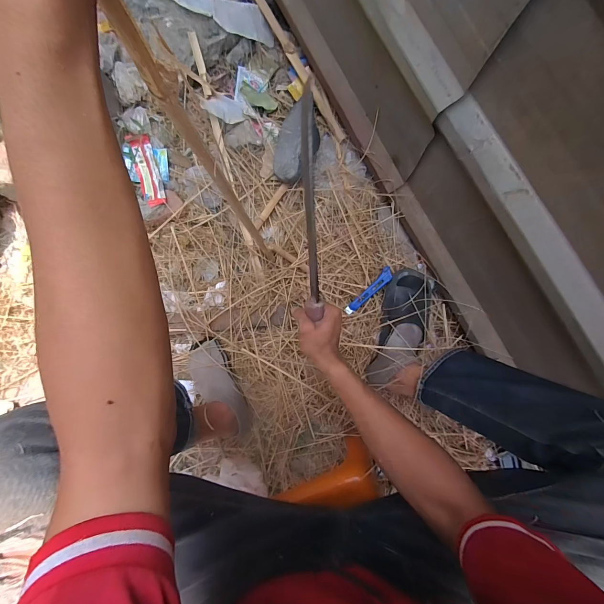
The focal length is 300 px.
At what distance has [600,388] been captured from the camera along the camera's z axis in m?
0.504

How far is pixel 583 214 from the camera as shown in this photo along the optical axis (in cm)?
43.4

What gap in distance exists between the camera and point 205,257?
2.639 feet

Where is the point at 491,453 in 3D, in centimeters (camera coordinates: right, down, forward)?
(47.8, 38.1, 75.8)

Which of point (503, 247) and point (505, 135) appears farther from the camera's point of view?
point (503, 247)

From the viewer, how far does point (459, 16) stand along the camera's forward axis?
45.1 cm

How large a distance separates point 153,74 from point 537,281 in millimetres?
604

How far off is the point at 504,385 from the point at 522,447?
98 mm

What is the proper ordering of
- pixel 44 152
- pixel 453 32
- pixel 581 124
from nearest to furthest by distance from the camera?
pixel 44 152
pixel 581 124
pixel 453 32

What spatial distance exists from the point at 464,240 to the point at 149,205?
2.498 feet

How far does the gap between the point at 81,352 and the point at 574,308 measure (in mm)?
636

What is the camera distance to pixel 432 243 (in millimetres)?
732

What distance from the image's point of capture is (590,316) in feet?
1.527

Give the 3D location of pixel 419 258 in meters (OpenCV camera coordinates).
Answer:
(0.308, -0.113, 0.787)

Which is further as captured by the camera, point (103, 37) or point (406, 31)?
point (103, 37)

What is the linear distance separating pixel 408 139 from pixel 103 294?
69.2 cm

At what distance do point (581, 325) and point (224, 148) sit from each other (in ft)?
2.814

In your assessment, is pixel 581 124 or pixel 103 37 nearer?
pixel 581 124

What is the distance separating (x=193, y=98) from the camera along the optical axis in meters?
0.819

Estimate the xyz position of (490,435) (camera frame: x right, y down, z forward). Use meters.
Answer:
(0.325, 0.229, 0.518)

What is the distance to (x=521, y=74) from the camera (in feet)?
1.380

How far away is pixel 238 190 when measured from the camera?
0.825 metres

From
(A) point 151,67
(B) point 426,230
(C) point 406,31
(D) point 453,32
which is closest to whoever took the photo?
(A) point 151,67
